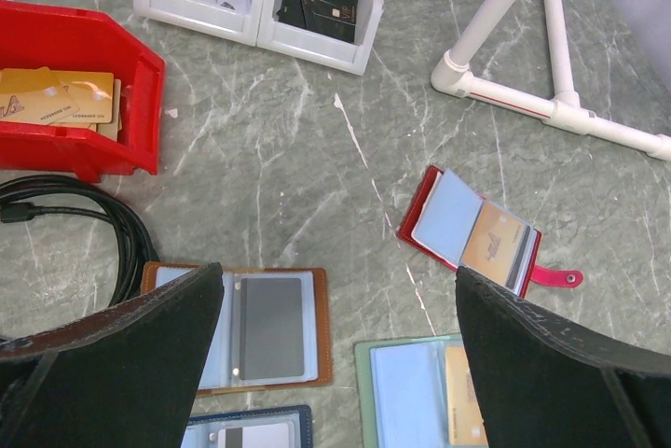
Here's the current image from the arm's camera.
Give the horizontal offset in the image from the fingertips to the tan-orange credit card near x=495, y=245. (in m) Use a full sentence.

Measured left/right from the fingertips, the tan-orange credit card near x=495, y=245 sits 0.160 metres to the right.

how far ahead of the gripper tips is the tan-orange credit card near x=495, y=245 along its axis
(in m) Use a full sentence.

Projected onto the approach axis, the distance from the fingertips to the tan-orange credit card near x=495, y=245 comes to 0.185 metres.

